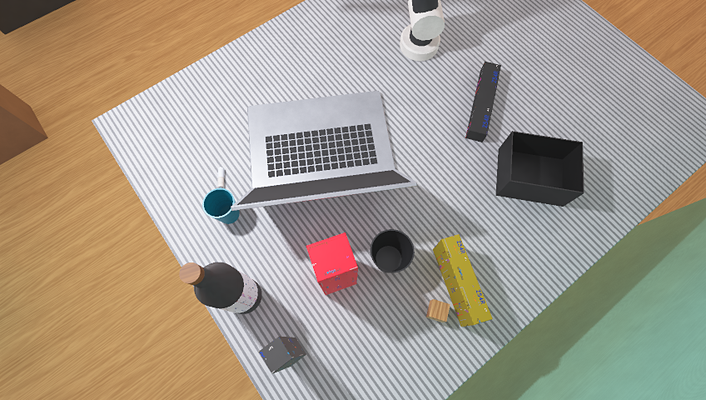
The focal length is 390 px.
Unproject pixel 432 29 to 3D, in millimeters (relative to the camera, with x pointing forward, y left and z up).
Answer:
(956, -196, 420)

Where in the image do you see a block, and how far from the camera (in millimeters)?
(438, 311), 794 millimeters

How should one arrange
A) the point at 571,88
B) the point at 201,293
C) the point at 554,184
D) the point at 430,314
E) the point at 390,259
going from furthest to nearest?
the point at 571,88 → the point at 554,184 → the point at 390,259 → the point at 430,314 → the point at 201,293

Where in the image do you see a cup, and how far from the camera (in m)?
[392, 251], 0.869 m

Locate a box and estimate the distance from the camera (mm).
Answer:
[333, 263], 662 mm

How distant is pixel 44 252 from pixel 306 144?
5.372 feet

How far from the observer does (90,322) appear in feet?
5.616

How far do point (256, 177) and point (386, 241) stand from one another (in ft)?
1.128

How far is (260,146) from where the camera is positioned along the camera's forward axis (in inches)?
37.38

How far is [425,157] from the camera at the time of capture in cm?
95.3

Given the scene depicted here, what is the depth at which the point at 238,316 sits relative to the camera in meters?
0.823

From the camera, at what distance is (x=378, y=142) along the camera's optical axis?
3.131 feet

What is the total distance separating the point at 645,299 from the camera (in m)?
0.868

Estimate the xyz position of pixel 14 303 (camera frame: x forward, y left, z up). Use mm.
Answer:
(1738, 1519, -465)

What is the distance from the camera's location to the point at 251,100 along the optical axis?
100.9 cm

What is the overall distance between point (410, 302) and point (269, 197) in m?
0.374

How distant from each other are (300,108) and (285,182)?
204mm

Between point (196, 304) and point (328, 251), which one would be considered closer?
point (328, 251)

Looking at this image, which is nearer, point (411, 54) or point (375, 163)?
point (375, 163)

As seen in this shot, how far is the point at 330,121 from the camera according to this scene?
3.196ft
